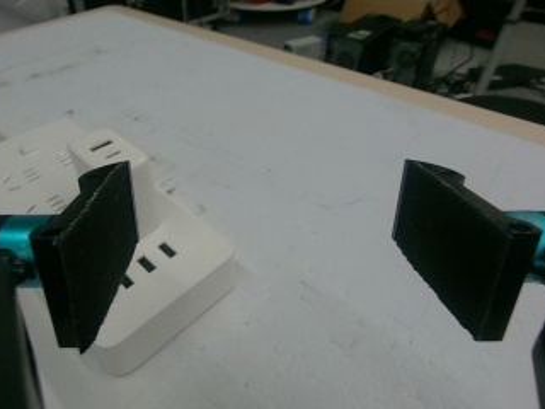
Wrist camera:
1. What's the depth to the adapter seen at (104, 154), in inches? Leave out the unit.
7.3
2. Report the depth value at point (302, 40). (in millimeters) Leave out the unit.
2202
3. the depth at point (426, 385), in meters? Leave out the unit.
0.188
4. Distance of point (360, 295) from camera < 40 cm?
Yes.
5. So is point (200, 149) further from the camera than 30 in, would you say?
No.
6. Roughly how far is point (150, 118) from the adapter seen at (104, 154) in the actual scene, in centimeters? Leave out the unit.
19.1
